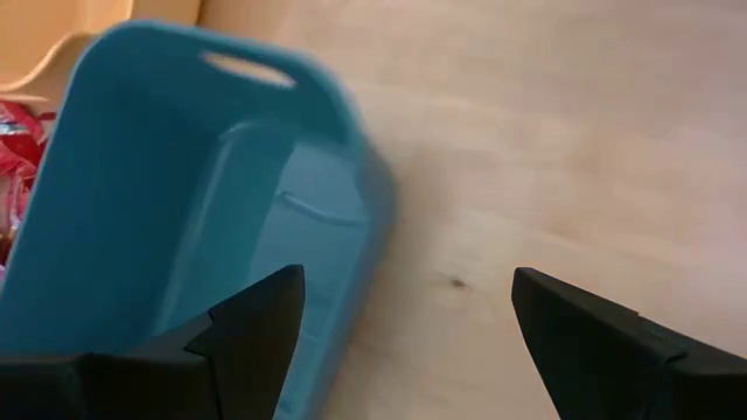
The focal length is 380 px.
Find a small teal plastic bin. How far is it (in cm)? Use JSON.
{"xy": [214, 181], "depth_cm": 21.8}
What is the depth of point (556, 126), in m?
0.162
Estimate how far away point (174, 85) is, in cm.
17.6
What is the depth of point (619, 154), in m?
0.153
